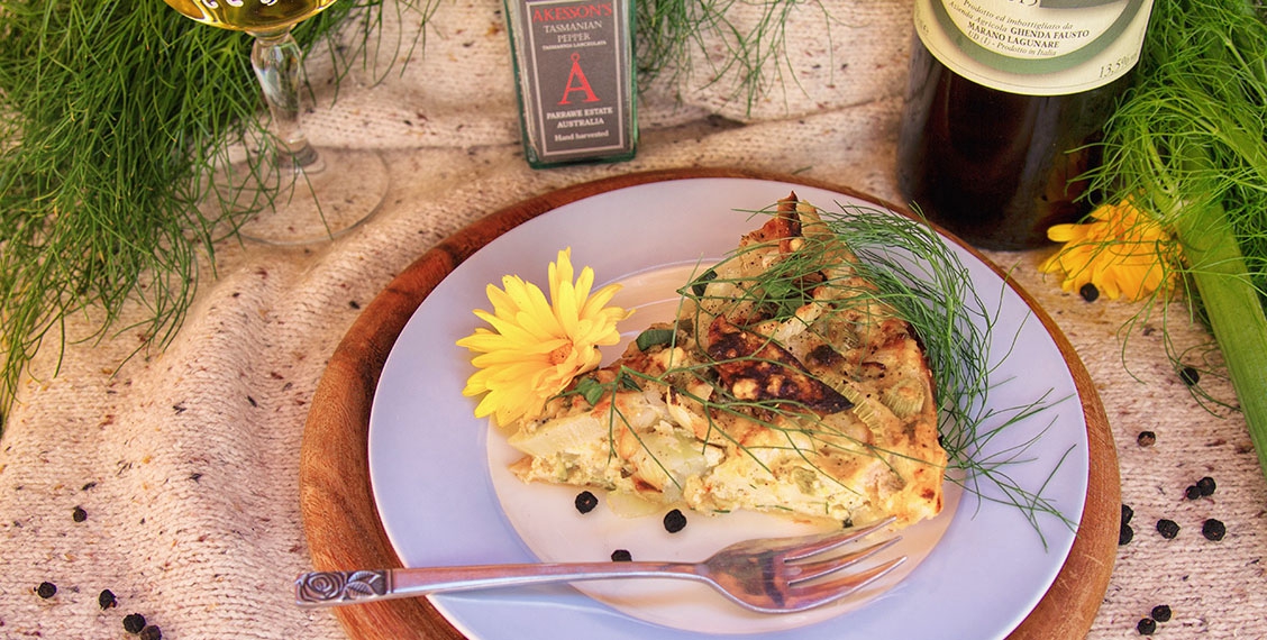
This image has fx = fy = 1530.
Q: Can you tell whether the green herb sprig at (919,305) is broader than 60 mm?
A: yes
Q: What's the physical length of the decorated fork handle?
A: 120 mm
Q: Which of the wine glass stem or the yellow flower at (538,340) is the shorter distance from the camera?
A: the yellow flower
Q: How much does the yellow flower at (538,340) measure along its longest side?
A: 63 mm
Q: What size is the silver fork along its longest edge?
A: 189 mm
